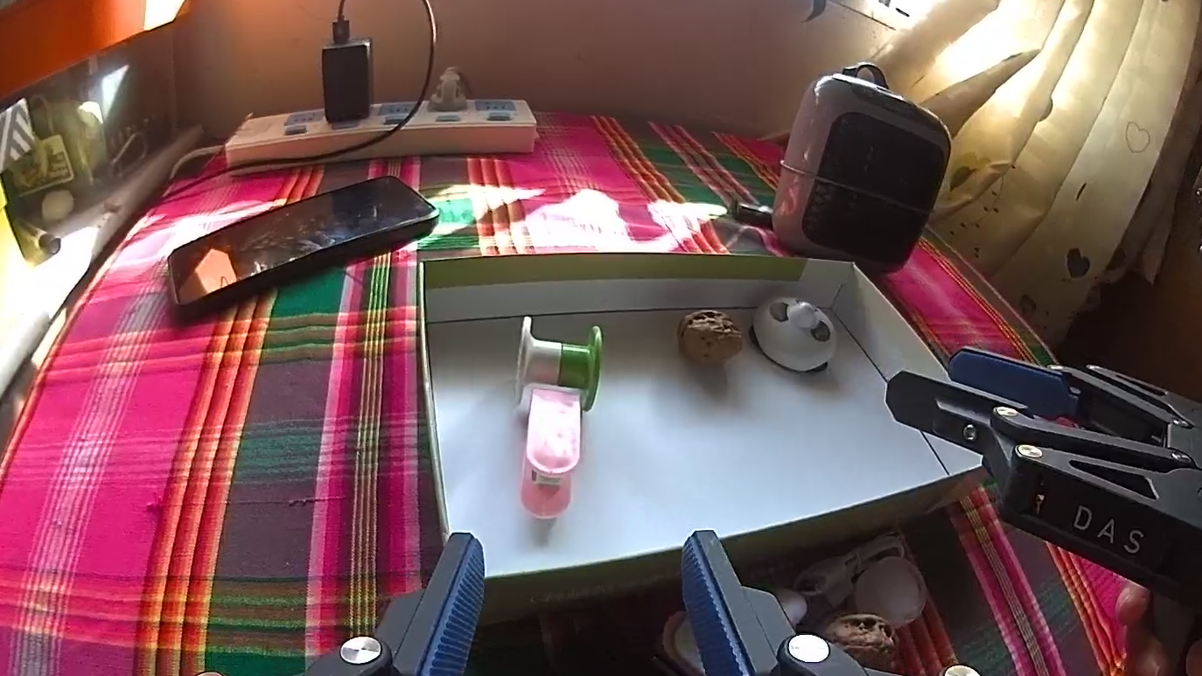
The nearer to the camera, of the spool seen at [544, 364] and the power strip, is the spool.
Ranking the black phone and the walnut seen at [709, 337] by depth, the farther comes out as the black phone.
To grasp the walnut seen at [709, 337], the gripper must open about 2.9 centimeters.
